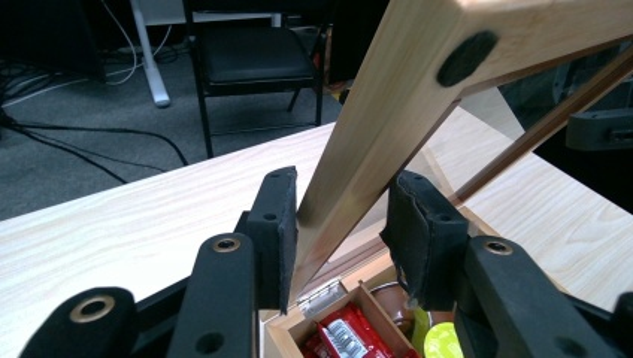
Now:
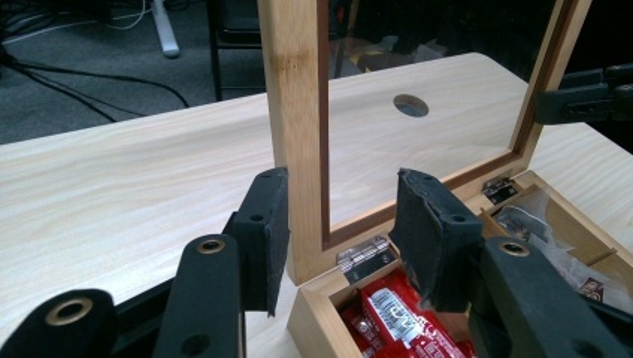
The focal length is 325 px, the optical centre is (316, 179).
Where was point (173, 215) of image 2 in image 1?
[164, 268]
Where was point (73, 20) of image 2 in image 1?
[69, 79]
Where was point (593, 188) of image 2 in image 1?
[536, 212]
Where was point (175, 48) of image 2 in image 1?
[166, 98]
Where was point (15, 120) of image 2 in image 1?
[15, 178]
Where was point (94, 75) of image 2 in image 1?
[90, 129]
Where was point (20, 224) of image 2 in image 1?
[32, 287]
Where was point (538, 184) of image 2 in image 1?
[470, 218]
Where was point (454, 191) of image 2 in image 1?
hidden
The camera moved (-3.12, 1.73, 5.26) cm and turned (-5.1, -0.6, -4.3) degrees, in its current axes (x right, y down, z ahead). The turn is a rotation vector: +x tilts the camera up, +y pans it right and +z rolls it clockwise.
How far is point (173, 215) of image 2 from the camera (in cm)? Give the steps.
Match in image 1: (164, 268)
Lens distortion: small
Without the rotation = (164, 268) rotated by (5.1, 0.6, 4.3) degrees = (166, 226)
Shift in y = 226 - 215 = 11 px
Pixels from centre = 226 - 179 = 47 px
Depth = (focal length × move down - pixels from centre × move ahead) / shift = (325 × 1.73 - 47 × 5.26) / 11 = (562.25 - 247.22) / 11 = 315.03 / 11 = 28.6 cm
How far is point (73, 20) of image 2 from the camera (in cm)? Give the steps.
Match in image 1: (69, 79)
Lens distortion: small
Without the rotation = (69, 79) rotated by (5.1, 0.6, 4.3) degrees = (75, 28)
Shift in y = 28 - 20 = 8 px, too small to triangulate
Estimated depth ≈ 154.0 cm
